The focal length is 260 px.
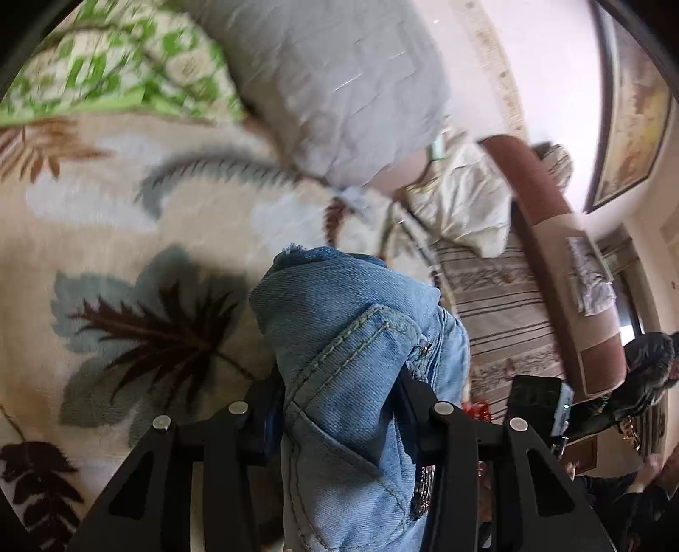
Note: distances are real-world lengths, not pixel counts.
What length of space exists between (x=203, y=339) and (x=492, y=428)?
6.77 inches

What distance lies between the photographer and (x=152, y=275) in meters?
0.14

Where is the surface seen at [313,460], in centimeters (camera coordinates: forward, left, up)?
(8.2, 0.9, -6.2)

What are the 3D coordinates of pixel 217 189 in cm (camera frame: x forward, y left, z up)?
(21.4, 11.4, 9.7)

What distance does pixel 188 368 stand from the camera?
0.469ft

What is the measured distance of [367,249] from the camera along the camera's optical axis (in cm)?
39.7

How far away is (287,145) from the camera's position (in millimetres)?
294

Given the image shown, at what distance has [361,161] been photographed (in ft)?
1.04

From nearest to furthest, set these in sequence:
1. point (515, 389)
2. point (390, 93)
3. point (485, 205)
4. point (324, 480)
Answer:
point (324, 480) < point (515, 389) < point (390, 93) < point (485, 205)

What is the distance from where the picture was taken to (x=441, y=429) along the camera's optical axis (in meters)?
0.07

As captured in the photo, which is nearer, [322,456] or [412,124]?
[322,456]

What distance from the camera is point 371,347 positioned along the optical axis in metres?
0.10

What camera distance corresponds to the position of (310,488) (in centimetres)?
7.7

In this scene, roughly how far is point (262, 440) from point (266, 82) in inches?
12.81

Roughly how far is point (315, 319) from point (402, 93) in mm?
384

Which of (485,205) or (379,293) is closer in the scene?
(379,293)

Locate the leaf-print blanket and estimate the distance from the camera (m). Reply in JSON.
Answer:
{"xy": [127, 221], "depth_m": 0.136}

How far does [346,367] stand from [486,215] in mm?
722
